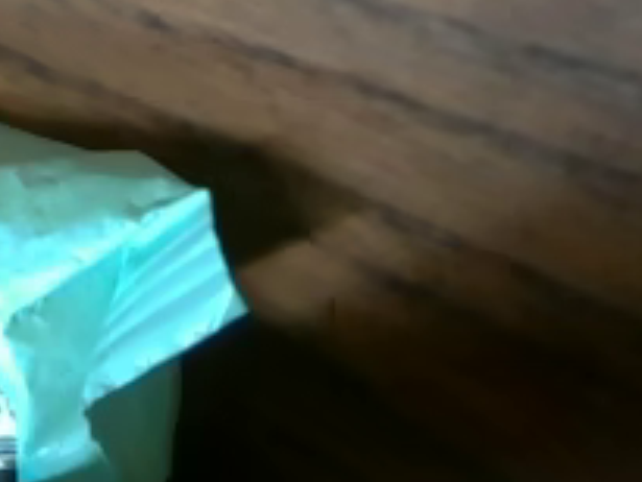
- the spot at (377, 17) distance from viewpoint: 2.5 inches
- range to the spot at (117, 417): 3.2 inches
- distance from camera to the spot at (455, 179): 2.6 inches
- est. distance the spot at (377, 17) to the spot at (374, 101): 0.2 inches
